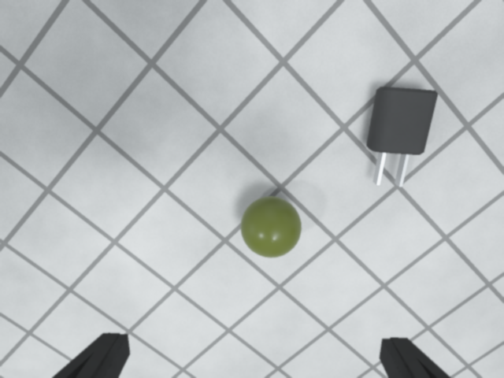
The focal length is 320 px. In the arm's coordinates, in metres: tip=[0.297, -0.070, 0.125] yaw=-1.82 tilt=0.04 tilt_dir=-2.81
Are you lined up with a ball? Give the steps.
Ball: at (271, 227)
Going straight down, the gripper lands at: (252, 227)
Offset right in the picture ≈ 0.010 m
Offset up in the picture ≈ 0.001 m
Picture right, in the arm's axes = (cos(yaw), sin(yaw)) = (cos(-1.82), sin(-1.82)) = (-0.247, -0.969)
Picture up, in the arm's axes = (-sin(yaw), cos(yaw)) = (0.969, -0.247)
Move = offset right × picture right + offset up × picture up = 0.010 × (-0.247, -0.969) + 0.001 × (0.969, -0.247) = (-0.002, -0.010) m
Target = tip + move = (0.297, -0.070) + (-0.002, -0.010) = (0.295, -0.080) m
Distance to move = √((-0.002)² + (-0.010)²) = 0.010 m
Lined up (within 0.02 m)? 0.010 < 0.02, so yes
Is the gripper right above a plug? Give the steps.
Plug: at (400, 126)
Going straight down, the gripper lands at: (252, 227)
Offset right in the picture ≈ 0.075 m
Offset up in the picture ≈ 0.050 m
Picture right, in the arm's axes = (cos(yaw), sin(yaw)) = (cos(-1.82), sin(-1.82)) = (-0.247, -0.969)
Picture up, in the arm's axes = (-sin(yaw), cos(yaw)) = (0.969, -0.247)
Move = offset right × picture right + offset up × picture up = 0.075 × (-0.247, -0.969) + 0.050 × (0.969, -0.247) = (0.030, -0.085) m
Target = tip + move = (0.297, -0.070) + (0.030, -0.085) = (0.327, -0.155) m
Distance to move = √(0.030² + (-0.085)²) = 0.090 m
Lined up (within 0.02 m)? 0.090 ≥ 0.02, so no
